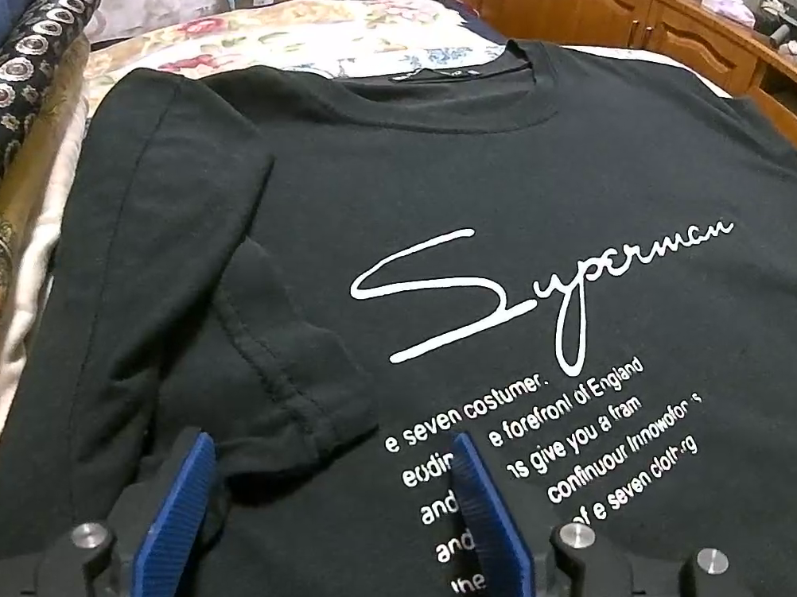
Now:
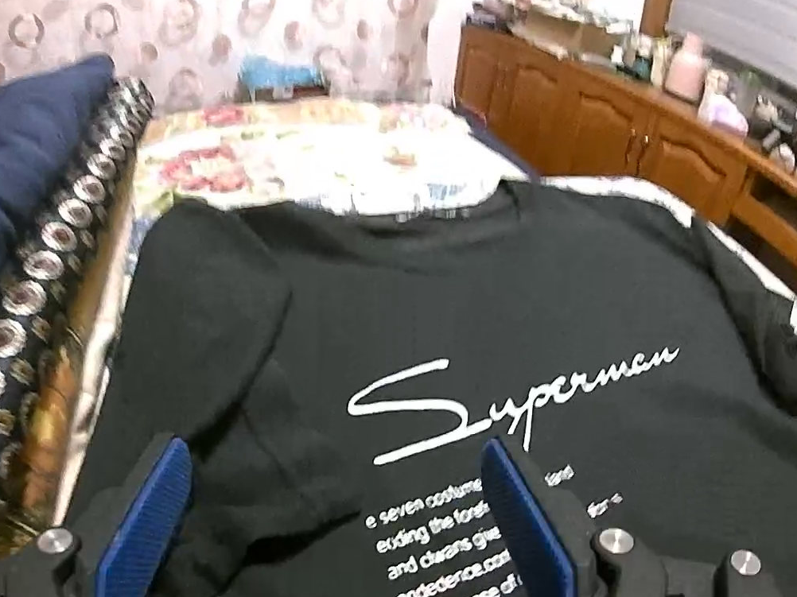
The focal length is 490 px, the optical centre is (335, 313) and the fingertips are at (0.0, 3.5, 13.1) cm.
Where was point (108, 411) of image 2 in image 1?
[47, 329]
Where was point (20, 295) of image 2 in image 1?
out of view
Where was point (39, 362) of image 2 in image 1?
out of view
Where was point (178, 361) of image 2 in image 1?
[128, 251]
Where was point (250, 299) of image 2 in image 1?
[222, 172]
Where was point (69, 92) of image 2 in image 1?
out of view
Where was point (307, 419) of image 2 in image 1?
[298, 309]
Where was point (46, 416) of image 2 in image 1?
out of view
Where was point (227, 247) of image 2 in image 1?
[192, 117]
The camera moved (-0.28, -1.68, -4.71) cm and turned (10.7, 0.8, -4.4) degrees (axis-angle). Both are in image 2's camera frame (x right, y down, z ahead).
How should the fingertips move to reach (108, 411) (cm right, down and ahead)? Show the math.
Match in image 1: (47, 329)
Lens distortion: too large to triangulate
Estimated depth ≈ 17.7 cm
Right of the camera ≈ -9.0 cm
Down from the camera ≈ 3.9 cm
From the fingertips = (right, down, depth) - fingertips = (-9.0, 3.9, 17.7) - (0.0, 3.5, 13.1) = (-9.0, 0.4, 4.6) cm
Between the fingers? no
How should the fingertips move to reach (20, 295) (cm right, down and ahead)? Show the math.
Match in image 1: out of view, so can't triangulate
Estimated depth ≈ 14.3 cm
Right of the camera ≈ -10.8 cm
Down from the camera ≈ -0.6 cm
From the fingertips = (right, down, depth) - fingertips = (-10.8, -0.6, 14.3) - (0.0, 3.5, 13.1) = (-10.8, -4.1, 1.2) cm
Between the fingers? no
